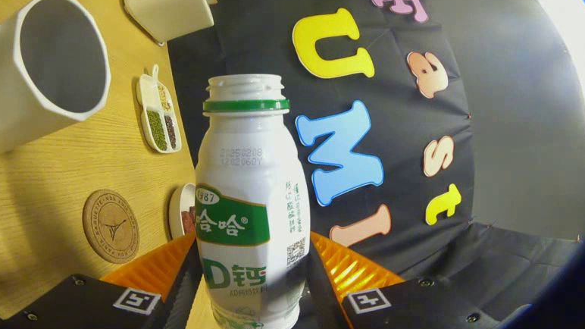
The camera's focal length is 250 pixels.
Query: From this vantage point, how far off is the bottle at 251,211? Roughly is fine.
Result: Depth: 9 centimeters.
Query: Which has the larger distance to the camera, the point at 218,198 or the point at 287,48?
Result: The point at 287,48 is the farther one.
Query: I want the one farther from the camera, the point at 238,36 or the point at 398,73.
Result: The point at 398,73 is the farther one.
Query: Tell me if the point at 77,71 is farther away than the point at 362,290. Write 1 for yes and 0 for no.
Result: 1
Query: Between the point at 286,249 and the bottle at 251,211, how far is it? Roughly is fine.
Result: About 3 centimeters apart.
Query: Estimate how far from the lens the point at 286,249 is. Roughly is fine.
Result: About 11 centimeters from the camera.
Query: I need the actual distance from the point at 77,71 to the point at 287,48, not the on-screen one. Roughly is fine.
Result: My estimate is 91 centimeters.
